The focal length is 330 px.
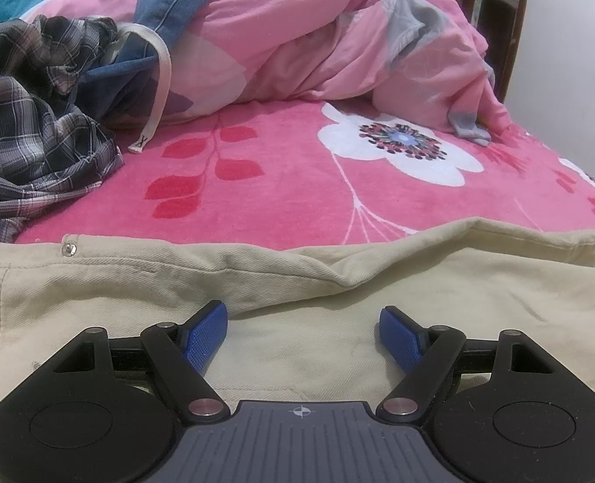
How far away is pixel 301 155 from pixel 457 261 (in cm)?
21.2

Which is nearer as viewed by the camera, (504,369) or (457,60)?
(504,369)

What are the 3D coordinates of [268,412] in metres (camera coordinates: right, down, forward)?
(-0.006, 0.036, 0.062)

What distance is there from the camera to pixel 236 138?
1.195ft

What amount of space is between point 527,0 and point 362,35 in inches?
77.07

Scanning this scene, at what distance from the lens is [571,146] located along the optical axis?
3.951 feet

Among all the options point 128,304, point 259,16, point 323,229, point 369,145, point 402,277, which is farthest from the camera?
point 369,145

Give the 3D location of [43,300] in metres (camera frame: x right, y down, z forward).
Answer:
(-0.113, 0.027, 0.113)

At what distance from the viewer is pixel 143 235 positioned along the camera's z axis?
0.687ft

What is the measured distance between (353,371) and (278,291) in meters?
0.052

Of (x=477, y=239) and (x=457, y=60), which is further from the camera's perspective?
(x=457, y=60)

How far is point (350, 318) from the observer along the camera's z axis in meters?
0.162

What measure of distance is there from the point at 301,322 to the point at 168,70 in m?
0.283

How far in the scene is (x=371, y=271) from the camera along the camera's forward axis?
0.171m

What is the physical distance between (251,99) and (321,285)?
39.7 centimetres

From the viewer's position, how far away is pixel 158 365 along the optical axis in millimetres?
76

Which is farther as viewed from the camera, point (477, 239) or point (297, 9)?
point (297, 9)

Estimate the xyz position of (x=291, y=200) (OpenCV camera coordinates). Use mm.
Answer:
(-5, -34, 271)

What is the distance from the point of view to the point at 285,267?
0.158 meters

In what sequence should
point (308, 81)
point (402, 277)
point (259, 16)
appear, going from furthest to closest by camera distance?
point (308, 81), point (259, 16), point (402, 277)

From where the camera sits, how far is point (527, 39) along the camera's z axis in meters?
1.369

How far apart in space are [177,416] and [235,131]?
0.365 metres

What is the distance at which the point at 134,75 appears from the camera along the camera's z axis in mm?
273
